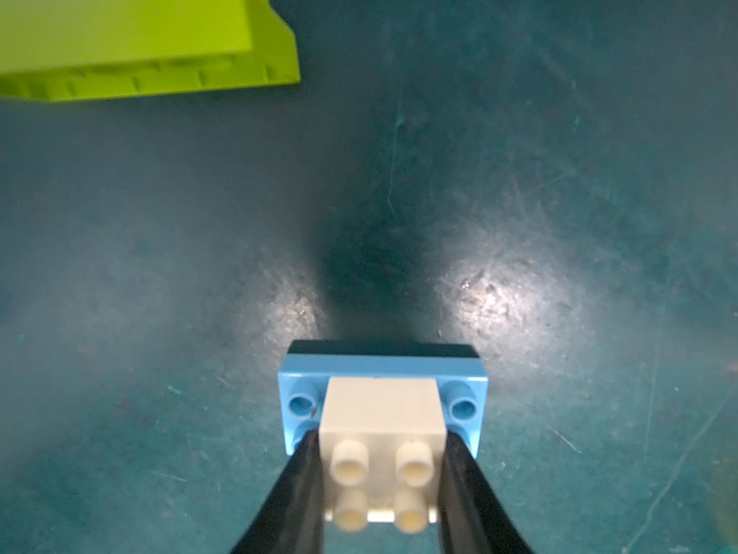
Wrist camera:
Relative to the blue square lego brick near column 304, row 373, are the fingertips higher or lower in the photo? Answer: Lower
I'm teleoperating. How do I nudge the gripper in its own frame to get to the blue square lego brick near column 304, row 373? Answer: Left by 0.9 in, up by 0.9 in, forward by 0.2 in
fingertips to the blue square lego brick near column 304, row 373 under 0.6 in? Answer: Nope
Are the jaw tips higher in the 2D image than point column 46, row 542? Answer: Yep
